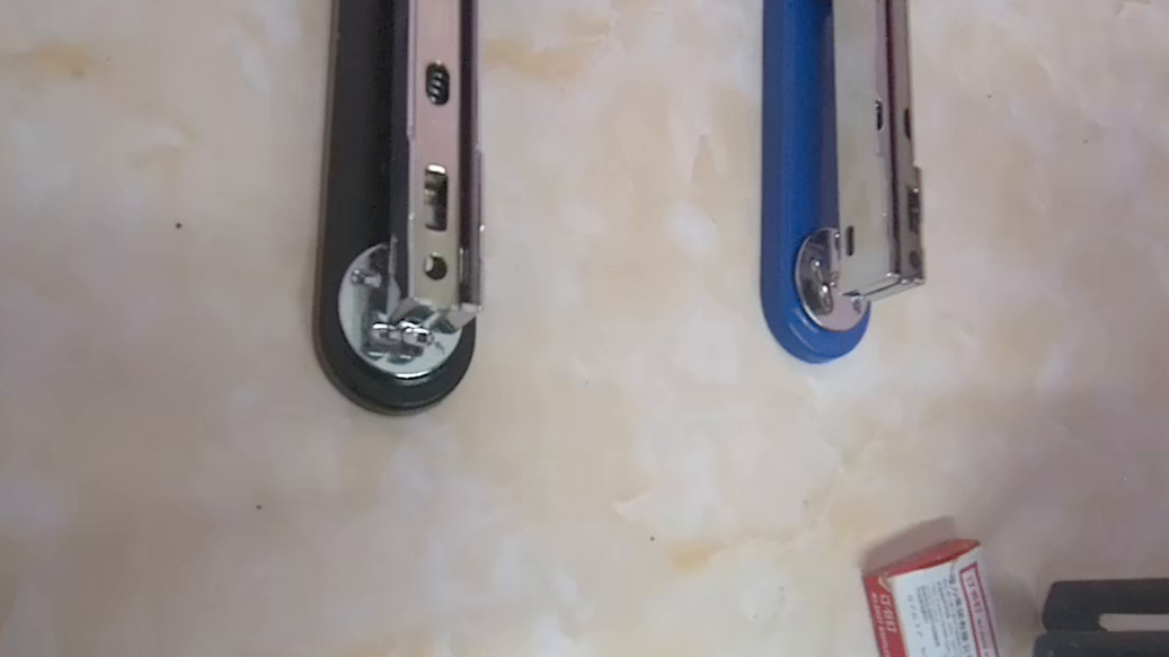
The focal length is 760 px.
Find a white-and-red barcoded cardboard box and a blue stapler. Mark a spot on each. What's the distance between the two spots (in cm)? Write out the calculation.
White-and-red barcoded cardboard box: pixel (930, 603), depth ~ 22.4 cm
Blue stapler: pixel (840, 176), depth ~ 21.5 cm
Offset in the image plane ~ 11.9 cm
Depth offset = 22.4 - 21.5 = 0.9 cm
Distance = sqrt(offset in the image plane**2 + depth offset**2) = sqrt(11.9**2 + 0.9**2) = 11.9 cm
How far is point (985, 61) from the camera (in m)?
0.271
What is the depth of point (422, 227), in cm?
15.1
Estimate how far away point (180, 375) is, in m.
0.161
